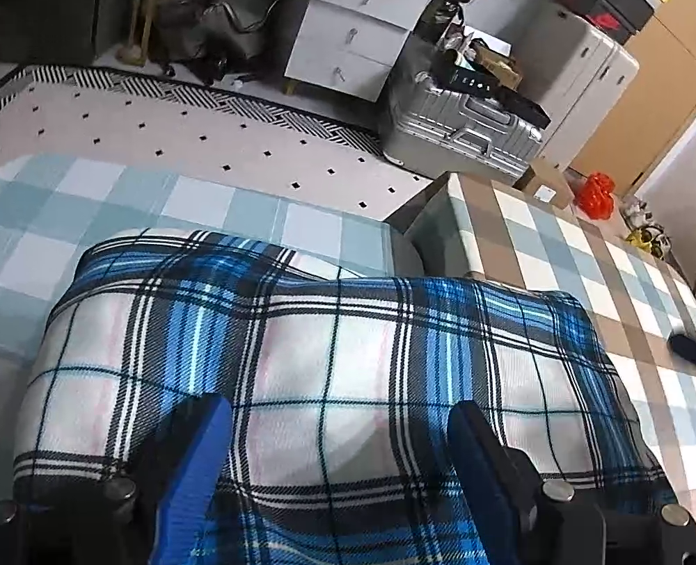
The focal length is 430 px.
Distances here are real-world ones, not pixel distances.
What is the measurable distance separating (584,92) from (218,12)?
1.203 m

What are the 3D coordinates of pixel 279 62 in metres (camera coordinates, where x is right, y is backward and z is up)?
(-0.213, -1.252, 0.705)

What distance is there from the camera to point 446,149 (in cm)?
117.5

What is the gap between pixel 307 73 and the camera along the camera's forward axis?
119.7 centimetres

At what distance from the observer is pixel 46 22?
860 mm

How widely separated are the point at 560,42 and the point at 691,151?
48.30 inches

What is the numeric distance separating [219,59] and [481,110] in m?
0.785

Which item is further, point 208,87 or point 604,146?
point 604,146

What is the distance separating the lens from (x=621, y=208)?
68.74 inches

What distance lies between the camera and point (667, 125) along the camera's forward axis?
5.865ft

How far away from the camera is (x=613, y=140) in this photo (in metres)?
1.887

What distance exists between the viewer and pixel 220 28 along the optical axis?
1101 mm

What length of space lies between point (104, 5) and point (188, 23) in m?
0.279

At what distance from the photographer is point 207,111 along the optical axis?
1.019 meters

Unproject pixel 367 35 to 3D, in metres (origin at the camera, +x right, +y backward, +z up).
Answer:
(0.061, -1.117, 0.718)

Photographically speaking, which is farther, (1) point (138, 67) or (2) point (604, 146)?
(2) point (604, 146)

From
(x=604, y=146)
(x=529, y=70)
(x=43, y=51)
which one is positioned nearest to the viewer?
(x=43, y=51)
